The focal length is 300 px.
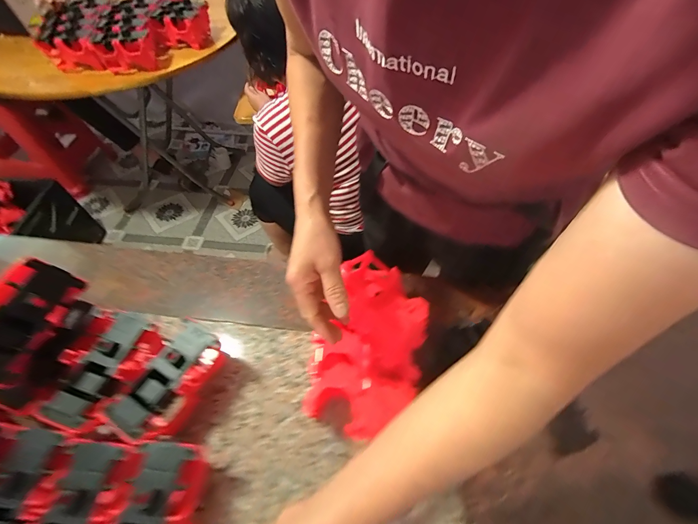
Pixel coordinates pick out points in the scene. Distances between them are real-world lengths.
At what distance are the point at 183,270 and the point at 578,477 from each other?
715mm

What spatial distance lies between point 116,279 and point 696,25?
75.7 centimetres

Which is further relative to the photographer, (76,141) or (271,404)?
(76,141)

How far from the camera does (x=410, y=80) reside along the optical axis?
18.6 centimetres

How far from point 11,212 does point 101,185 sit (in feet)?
1.282

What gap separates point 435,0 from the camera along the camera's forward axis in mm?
142

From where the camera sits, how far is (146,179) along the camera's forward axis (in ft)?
5.093

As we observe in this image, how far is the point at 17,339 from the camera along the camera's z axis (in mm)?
400

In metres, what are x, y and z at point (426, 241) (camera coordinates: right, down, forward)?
(0.119, -0.031, 0.468)

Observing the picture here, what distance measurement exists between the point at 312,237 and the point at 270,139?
0.518 metres

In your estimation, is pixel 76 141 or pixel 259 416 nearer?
pixel 259 416

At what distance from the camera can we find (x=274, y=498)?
1.334 ft

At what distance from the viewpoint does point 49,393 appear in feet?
1.355

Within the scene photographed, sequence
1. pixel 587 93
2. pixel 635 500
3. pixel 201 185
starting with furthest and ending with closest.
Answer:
pixel 201 185
pixel 635 500
pixel 587 93

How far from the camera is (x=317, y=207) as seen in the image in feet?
1.062

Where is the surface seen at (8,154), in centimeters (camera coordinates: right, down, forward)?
(-159.0, -50.0, 142.1)

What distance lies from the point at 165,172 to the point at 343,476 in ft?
5.671

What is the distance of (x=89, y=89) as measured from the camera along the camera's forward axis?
88.0 cm

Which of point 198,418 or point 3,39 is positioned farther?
point 3,39

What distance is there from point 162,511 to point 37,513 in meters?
0.147

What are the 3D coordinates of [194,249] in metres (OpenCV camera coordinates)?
(-0.716, -0.058, 1.411)

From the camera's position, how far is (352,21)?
0.629ft

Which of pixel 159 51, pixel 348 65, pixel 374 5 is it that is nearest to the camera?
pixel 374 5
